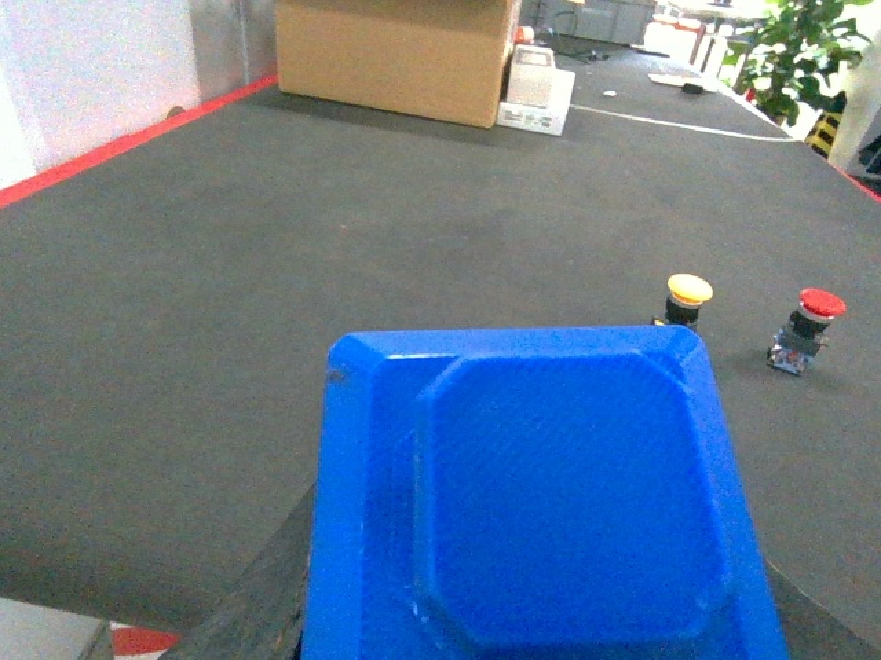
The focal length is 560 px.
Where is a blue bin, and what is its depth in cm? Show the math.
Position in the image: (530, 494)
Edge pixels: (318, 492), (742, 492)
Apparent size = 742 - 318 = 424 px
True size ≈ 4.9 cm
Depth = focal length · true size / apparent size = 560 · 4.9 / 424 = 6.5 cm
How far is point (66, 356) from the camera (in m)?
0.452
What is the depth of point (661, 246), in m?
0.779
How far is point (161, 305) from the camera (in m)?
0.525
